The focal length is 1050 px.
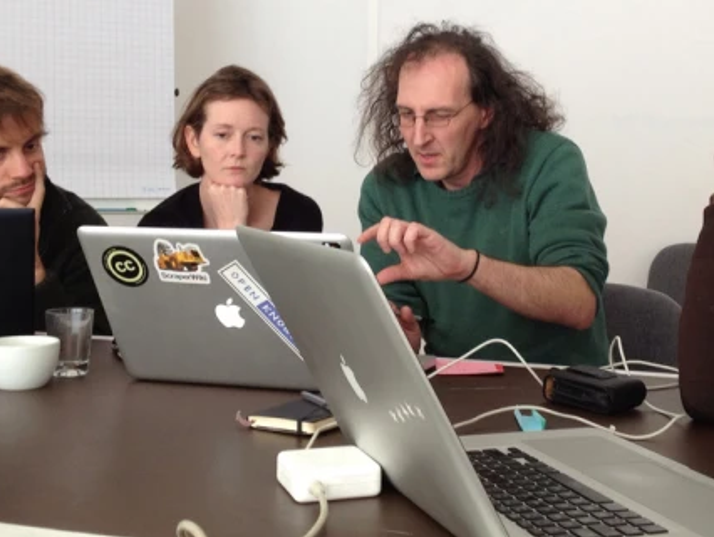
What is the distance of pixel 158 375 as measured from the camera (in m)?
1.55

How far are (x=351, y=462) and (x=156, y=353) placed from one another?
1.87ft

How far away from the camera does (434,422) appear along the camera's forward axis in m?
0.77

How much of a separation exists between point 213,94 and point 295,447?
150 centimetres

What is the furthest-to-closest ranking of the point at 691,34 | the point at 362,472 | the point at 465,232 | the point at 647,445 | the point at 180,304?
the point at 691,34, the point at 465,232, the point at 180,304, the point at 647,445, the point at 362,472

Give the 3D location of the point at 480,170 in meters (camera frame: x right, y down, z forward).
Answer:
(0.27, -0.22, 2.28)

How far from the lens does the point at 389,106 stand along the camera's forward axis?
2.49 meters

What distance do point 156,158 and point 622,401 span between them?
2561mm

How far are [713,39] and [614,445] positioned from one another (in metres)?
2.59

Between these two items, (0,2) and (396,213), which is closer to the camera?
(396,213)

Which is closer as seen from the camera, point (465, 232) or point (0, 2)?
point (465, 232)

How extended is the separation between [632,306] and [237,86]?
3.49 feet

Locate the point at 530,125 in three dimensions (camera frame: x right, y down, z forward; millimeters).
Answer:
(386, -318, 2299)

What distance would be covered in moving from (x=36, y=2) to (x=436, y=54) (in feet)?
5.85

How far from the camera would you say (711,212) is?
4.43 ft

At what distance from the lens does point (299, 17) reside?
3.73m

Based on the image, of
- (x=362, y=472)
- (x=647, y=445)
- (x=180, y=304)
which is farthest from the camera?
(x=180, y=304)

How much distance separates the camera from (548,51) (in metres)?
3.51

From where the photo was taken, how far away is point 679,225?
3.48 m

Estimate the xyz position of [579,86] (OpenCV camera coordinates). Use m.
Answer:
(0.75, -0.62, 3.50)

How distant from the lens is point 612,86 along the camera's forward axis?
3.47m

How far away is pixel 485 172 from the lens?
89.4 inches
